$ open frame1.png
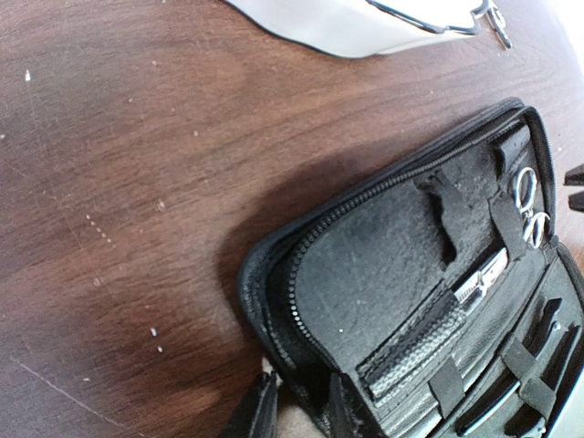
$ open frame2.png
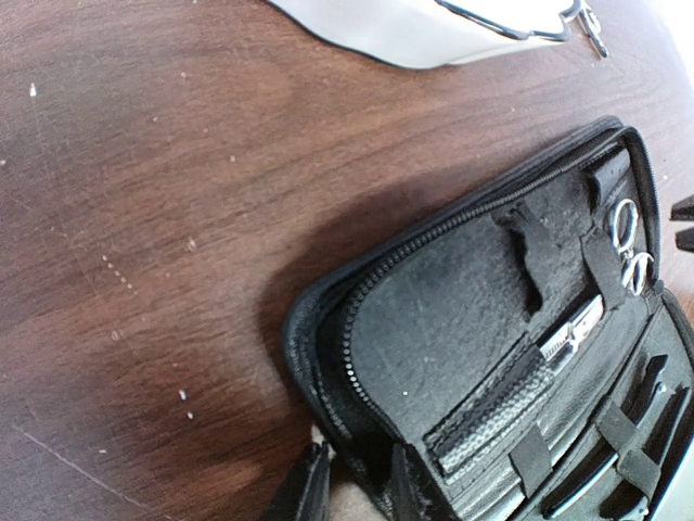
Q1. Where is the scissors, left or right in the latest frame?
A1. Right.

